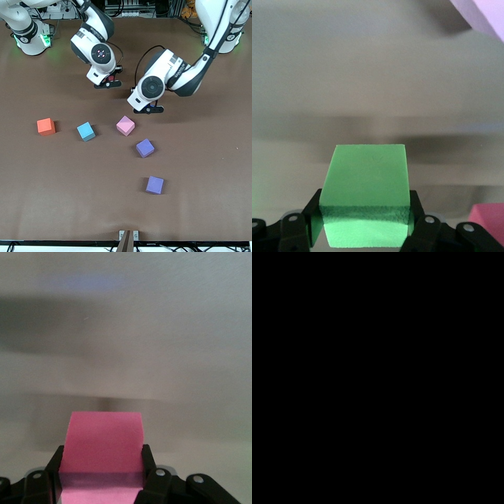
**Question:** From this vantage point, how far off is the matte pinkish-red foam cube at 102,453?
**Answer:** 12.8 cm

**Question:** the point at 187,284 further than 7 cm from cam
**Answer:** yep

**Question:** Which has the larger distance to the camera, the point at 97,422 or the point at 227,354?
**Answer:** the point at 227,354

**Question:** For this image, determine the depth of the point at 41,295.
**Answer:** 16.1 cm

**Question:** From where this photo was taken, how far away is the point at 61,491?
**Answer:** 12.7 cm

**Question:** How far off is the point at 97,422 from the matte pinkish-red foam cube at 102,453?
**Answer:** 2.7 cm

**Question:** Could you work out the distance between the point at 61,491 and the point at 12,364?
**Answer:** 12.5 cm

**Question:** Range to the point at 12,364?
**Answer:** 18.9 cm

